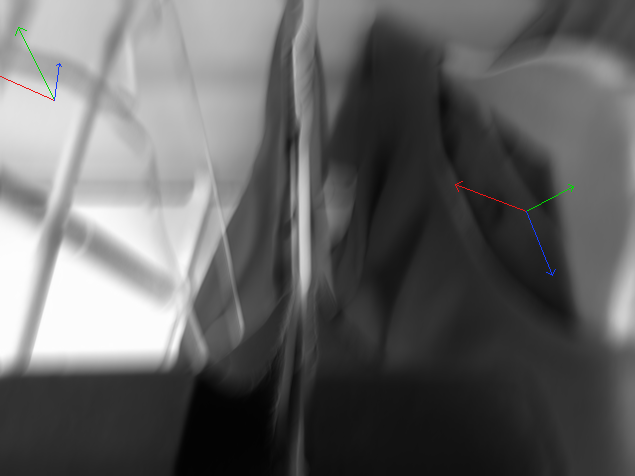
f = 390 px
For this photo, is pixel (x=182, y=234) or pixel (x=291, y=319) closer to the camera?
Pixel (x=291, y=319).
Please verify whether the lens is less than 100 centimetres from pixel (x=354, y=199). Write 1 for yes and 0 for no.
1
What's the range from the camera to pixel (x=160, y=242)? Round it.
58 centimetres.
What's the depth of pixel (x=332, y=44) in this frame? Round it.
38 centimetres.
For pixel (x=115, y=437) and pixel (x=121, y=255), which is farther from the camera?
Pixel (x=121, y=255).
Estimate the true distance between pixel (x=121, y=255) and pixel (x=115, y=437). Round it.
43 centimetres.
